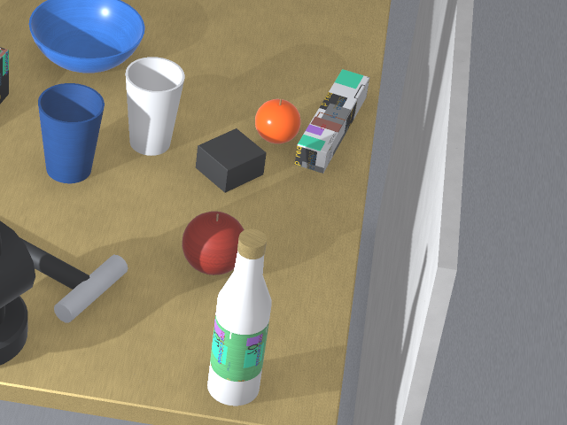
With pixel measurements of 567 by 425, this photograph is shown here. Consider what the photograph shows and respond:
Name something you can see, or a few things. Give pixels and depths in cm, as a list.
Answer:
- box (331, 121): 235.4 cm
- cup (152, 103): 224.7 cm

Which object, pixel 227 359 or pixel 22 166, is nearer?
pixel 227 359

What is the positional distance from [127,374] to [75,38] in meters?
0.651

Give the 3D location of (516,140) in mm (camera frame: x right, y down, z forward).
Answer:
(526, -163, 3944)

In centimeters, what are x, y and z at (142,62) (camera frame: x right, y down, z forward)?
(-18.4, -19.6, 228.6)

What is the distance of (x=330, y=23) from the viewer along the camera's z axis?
8.506 ft

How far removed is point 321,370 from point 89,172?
17.13 inches

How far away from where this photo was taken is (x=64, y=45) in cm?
247.2

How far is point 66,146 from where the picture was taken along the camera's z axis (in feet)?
7.237

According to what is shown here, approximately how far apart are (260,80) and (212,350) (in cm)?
60.5

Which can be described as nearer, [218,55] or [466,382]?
[218,55]

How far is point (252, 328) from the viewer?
191.8cm

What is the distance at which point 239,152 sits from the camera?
7.478ft

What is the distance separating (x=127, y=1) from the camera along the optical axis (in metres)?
2.579

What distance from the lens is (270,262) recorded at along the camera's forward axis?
2185 mm

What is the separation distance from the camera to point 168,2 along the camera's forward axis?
8.493 ft

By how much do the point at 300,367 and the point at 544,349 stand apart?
58.25 inches
